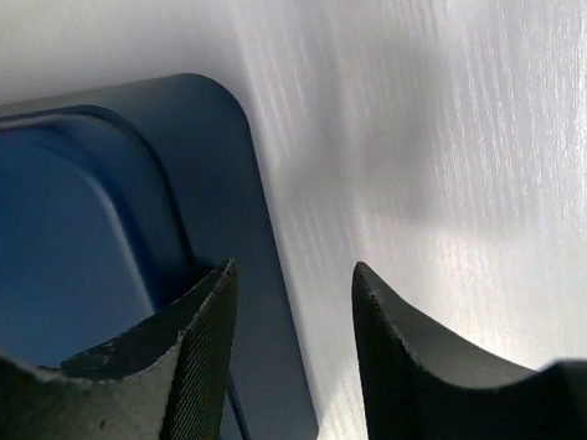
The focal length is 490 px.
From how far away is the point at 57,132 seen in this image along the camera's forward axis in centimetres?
11.4

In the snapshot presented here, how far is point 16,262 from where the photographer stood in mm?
134

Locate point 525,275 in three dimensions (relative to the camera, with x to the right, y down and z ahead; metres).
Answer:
(0.077, 0.018, 0.159)

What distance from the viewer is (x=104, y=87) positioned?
17.9cm

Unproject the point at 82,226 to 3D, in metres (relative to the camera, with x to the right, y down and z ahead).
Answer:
(-0.051, 0.001, 0.119)

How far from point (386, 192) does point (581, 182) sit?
0.191ft

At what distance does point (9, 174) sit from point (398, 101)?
11.0cm

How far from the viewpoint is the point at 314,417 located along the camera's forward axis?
21.4cm

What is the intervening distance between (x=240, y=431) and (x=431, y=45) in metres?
0.13

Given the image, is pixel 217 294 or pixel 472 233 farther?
pixel 472 233

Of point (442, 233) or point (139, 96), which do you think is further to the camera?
point (442, 233)

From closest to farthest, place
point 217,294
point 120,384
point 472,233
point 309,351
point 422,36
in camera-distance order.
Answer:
point 120,384
point 217,294
point 422,36
point 472,233
point 309,351

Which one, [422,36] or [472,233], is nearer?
[422,36]

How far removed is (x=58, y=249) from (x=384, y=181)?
100 millimetres

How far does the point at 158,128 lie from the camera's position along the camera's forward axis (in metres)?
0.13

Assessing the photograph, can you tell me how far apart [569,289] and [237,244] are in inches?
4.28

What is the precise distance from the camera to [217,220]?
0.15 metres

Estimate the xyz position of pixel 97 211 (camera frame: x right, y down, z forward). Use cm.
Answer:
(-4.6, -0.2, 11.5)

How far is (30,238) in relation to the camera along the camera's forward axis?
0.13 m

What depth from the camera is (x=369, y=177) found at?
0.534 ft

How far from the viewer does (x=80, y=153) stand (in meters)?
0.11

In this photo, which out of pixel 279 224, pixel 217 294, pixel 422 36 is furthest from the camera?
pixel 279 224

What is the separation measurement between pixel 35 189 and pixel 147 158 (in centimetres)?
2.8
